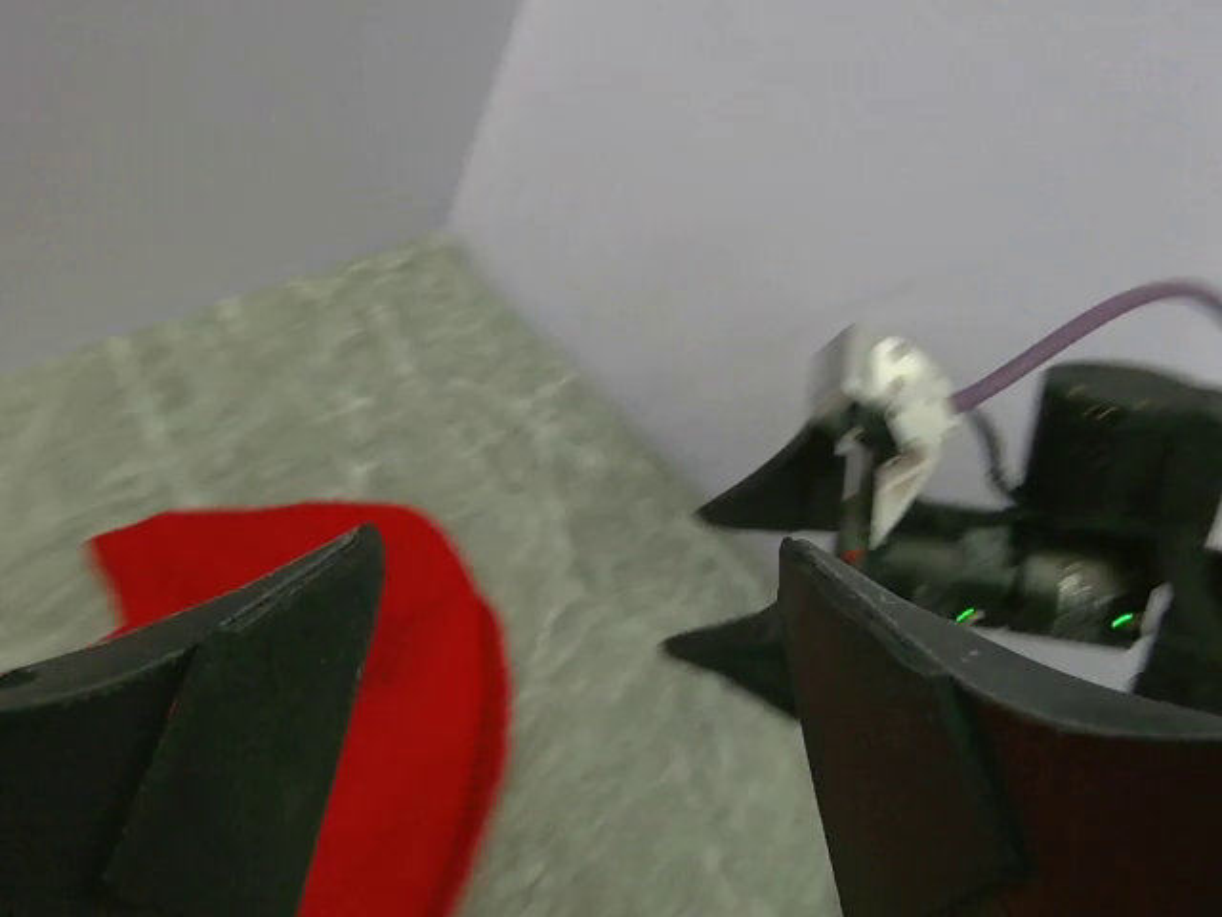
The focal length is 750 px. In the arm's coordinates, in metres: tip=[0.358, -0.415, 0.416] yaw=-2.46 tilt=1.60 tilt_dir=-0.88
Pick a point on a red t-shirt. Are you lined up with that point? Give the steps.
Red t-shirt: pixel (436, 736)
Spot straight below the gripper: (293, 910)
Gap right in the image ≈ 0.059 m
Gap up in the image ≈ 0.103 m
Image right, in the arm's axes = (cos(yaw), sin(yaw)) = (cos(-2.46), sin(-2.46)) = (-0.777, -0.630)
Image up, in the arm's axes = (-sin(yaw), cos(yaw)) = (0.630, -0.777)
Move = gap right × image right + gap up × image up = 0.059 × (-0.777, -0.630) + 0.103 × (0.630, -0.777) = (0.019, -0.117) m
Goal = tip + move = (0.358, -0.415) + (0.019, -0.117) = (0.377, -0.532) m
Distance to move = √(0.019² + (-0.117)²) = 0.119 m
Lined up (within 0.02 m)? 0.119 ≥ 0.02, so no
